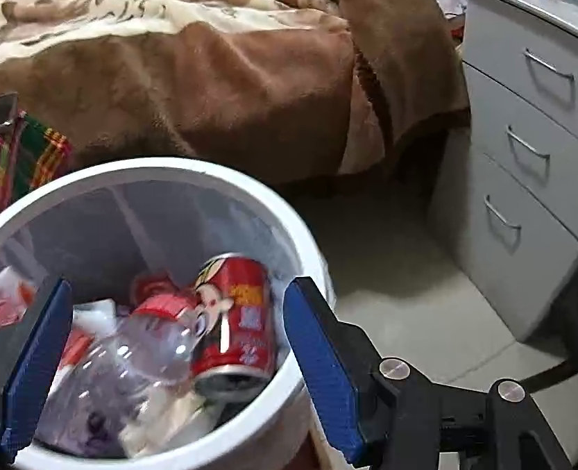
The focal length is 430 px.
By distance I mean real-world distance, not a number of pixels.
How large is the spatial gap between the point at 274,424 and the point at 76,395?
11.2 centimetres

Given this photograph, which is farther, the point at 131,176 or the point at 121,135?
the point at 121,135

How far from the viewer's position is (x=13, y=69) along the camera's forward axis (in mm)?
527

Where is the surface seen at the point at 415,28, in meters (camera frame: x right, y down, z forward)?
(0.227, -0.324, 0.630)

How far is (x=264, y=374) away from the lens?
231 millimetres

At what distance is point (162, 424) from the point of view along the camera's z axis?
0.739 feet

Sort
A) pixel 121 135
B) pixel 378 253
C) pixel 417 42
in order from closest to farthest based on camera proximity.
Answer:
pixel 121 135 → pixel 417 42 → pixel 378 253

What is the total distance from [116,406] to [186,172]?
17.2cm

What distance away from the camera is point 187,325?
26.2 cm

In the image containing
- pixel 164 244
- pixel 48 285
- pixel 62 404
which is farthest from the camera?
pixel 164 244

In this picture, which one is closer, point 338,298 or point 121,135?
point 121,135

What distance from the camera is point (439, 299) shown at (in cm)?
83.2

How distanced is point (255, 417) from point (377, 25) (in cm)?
61.9

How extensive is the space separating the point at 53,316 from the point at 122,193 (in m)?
0.24

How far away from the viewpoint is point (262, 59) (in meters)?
0.63

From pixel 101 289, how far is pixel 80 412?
0.15m

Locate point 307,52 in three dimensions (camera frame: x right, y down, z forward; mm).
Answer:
(41, -287, 644)

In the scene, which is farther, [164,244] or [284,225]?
[164,244]

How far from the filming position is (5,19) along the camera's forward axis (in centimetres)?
83.8

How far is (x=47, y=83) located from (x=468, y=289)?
0.87 m

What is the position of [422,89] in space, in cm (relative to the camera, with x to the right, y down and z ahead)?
(23.7, -23.4, 67.6)

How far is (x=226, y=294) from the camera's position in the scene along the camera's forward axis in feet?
0.84

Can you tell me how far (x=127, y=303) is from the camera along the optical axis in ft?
1.22
